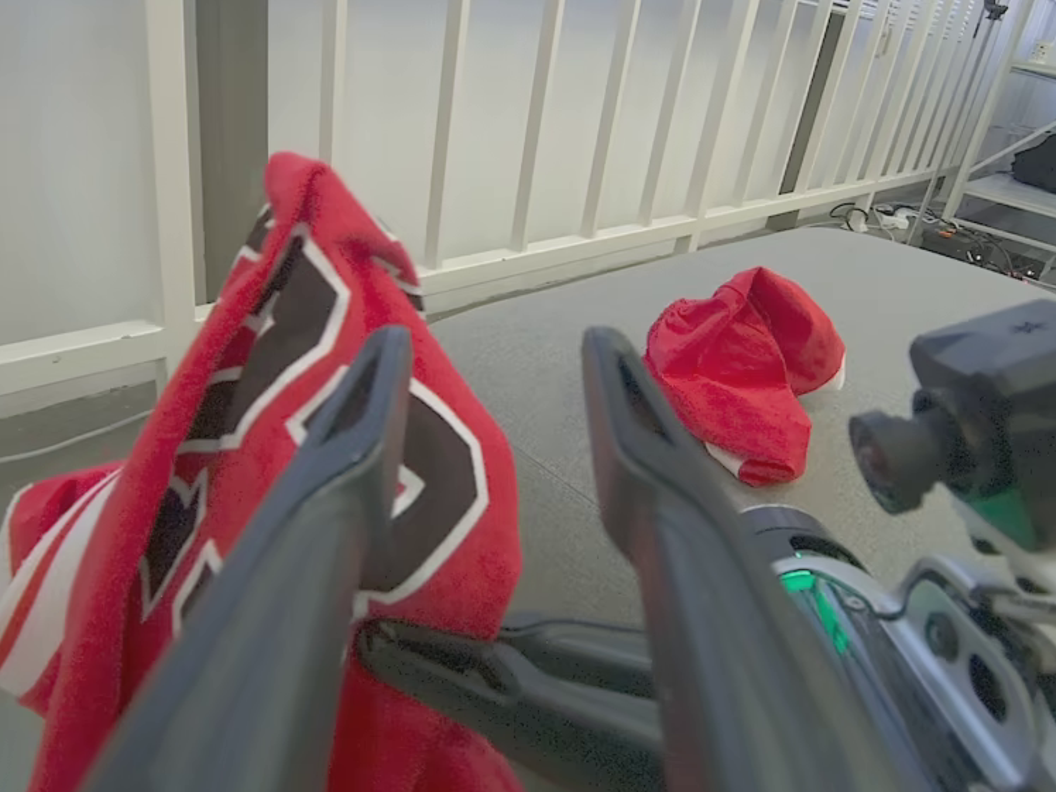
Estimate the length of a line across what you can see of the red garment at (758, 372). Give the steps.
Actual size ~ 12.8 cm
Opposite edges: (689, 299), (810, 427)
Apparent size = sqrt((810 - 689)**2 + (427 - 299)**2) = 176 px
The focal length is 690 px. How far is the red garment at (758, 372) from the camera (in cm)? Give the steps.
Distance from the camera = focal length * actual size / apparent size = 690 * 12.8 / 176 = 50.2 cm
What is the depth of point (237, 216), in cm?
98.4
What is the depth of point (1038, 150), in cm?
312.7
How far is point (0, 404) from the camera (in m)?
0.890
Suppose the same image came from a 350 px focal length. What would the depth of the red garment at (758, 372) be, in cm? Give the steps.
Distance from the camera = focal length * actual size / apparent size = 350 * 12.8 / 176 = 25.5 cm
